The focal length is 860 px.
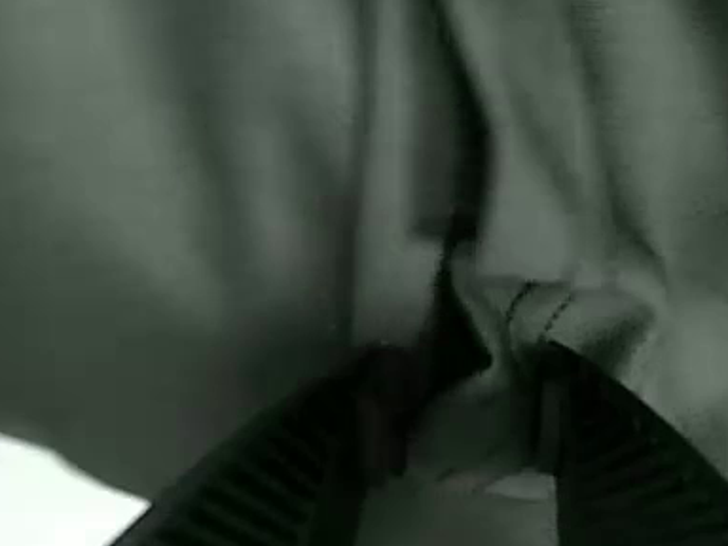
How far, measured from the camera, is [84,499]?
0.548 ft

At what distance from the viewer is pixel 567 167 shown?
12.8 cm

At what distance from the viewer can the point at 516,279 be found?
0.431 feet

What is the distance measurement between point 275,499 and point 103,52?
0.064m

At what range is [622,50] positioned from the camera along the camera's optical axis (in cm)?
12.2

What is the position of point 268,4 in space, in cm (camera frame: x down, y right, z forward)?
(-3.6, -1.3, 11.5)

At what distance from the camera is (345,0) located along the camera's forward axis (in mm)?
116

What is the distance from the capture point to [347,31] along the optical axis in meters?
0.118

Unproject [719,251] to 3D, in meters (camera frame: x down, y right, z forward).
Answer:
(-0.004, 0.058, 0.137)

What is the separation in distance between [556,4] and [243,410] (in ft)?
0.274

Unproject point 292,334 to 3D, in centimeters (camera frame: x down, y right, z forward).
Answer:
(1.0, -1.2, 14.2)

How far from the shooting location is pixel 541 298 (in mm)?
132

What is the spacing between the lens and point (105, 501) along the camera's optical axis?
0.549 feet

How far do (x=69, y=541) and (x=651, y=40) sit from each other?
0.140m

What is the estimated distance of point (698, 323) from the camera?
141 millimetres

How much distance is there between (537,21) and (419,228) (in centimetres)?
3.5

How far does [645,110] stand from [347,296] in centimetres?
5.4

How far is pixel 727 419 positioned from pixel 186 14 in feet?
0.354
